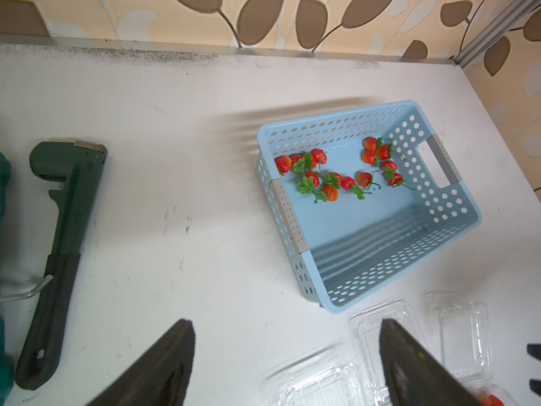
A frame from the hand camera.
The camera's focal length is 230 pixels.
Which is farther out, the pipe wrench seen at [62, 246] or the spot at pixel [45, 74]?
the spot at pixel [45, 74]
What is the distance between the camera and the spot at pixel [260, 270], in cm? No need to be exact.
about 30 centimetres
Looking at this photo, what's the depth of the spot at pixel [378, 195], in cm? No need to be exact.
about 38 centimetres
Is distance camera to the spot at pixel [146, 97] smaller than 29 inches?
yes
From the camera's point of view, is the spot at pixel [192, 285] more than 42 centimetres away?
no
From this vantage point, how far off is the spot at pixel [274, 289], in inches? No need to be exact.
about 12 inches
